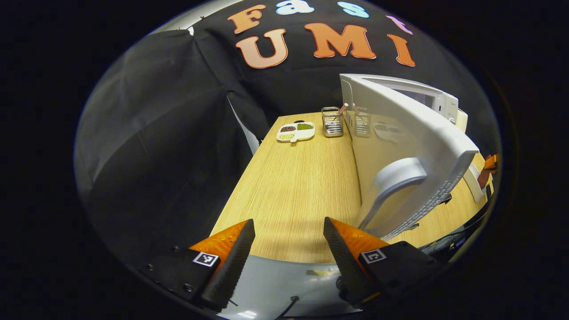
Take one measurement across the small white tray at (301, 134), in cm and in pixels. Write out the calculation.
Physical size ≈ 17.2 cm
Opposite edges: (276, 134), (315, 130)
Apparent size = √((315 - 276)² + (134 - 130)²) = 39 px
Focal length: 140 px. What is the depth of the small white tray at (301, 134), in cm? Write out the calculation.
Depth = focal length × physical size / apparent size = 140 × 17.2 / 39 = 61.7 cm
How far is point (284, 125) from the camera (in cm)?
69.3
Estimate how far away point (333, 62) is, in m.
0.578
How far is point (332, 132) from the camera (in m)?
0.540
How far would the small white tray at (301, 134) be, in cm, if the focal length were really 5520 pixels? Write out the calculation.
Depth = focal length × physical size / apparent size = 5520 × 17.2 / 39 = 2434.5 cm
